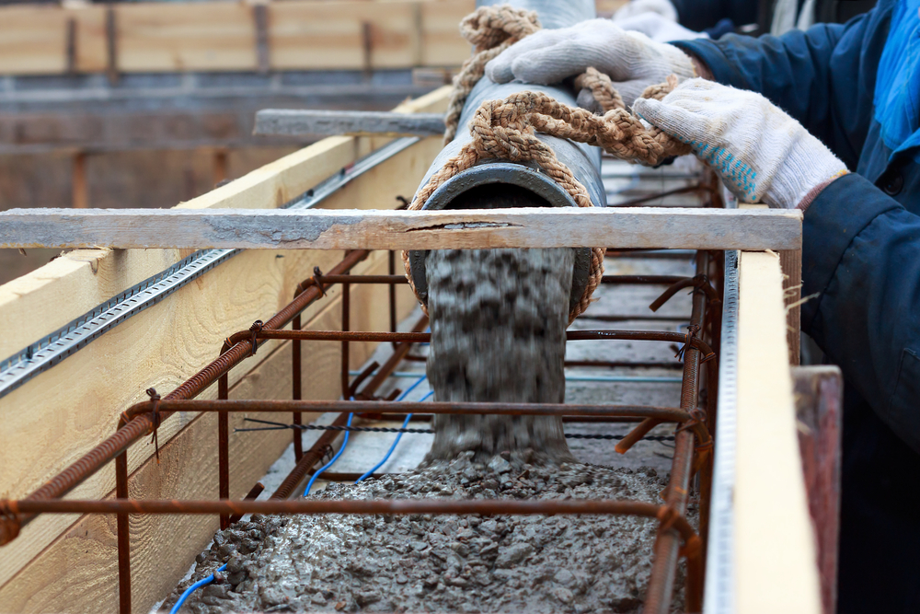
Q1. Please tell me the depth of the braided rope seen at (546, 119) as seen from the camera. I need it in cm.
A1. Approximately 104.2 cm

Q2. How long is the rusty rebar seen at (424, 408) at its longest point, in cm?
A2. Approximately 40.4 cm

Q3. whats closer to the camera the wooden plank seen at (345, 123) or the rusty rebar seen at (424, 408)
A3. The rusty rebar

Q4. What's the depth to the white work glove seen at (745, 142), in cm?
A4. Approximately 106.6 cm

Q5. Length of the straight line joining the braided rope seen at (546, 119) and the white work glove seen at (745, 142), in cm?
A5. Approximately 17.0 cm

